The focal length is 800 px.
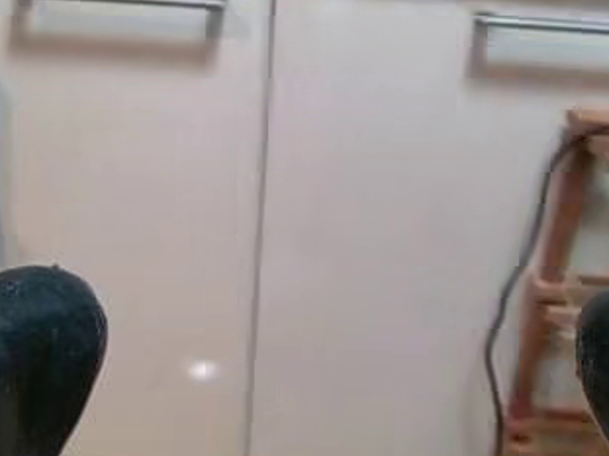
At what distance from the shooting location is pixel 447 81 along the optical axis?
778 mm

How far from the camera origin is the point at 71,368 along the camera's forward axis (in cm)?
9.3

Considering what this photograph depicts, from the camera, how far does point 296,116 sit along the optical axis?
79.6cm

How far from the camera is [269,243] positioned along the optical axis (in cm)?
85.5

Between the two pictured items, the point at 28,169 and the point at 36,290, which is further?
the point at 28,169

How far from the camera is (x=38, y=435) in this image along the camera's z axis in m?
0.086

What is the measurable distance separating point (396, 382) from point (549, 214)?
0.865 ft

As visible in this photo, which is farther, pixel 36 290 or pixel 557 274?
pixel 557 274

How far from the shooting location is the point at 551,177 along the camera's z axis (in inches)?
31.84

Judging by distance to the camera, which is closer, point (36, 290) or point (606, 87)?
point (36, 290)

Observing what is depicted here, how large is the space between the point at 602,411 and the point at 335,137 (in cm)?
71.4

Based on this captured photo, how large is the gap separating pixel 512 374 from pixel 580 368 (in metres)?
0.841

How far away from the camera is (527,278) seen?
2.830 ft

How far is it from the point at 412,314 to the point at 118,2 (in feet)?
1.475

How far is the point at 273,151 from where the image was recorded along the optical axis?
81.2 cm

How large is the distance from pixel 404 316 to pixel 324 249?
12.2 centimetres

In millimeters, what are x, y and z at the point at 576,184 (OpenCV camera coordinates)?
(266, -42, 791)

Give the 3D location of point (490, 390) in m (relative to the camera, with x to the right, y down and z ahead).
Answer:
(0.216, 0.190, 0.934)

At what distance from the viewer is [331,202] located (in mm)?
834

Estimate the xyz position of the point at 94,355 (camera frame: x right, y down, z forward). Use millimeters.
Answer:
(-27, 16, 102)

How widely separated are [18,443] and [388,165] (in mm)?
750
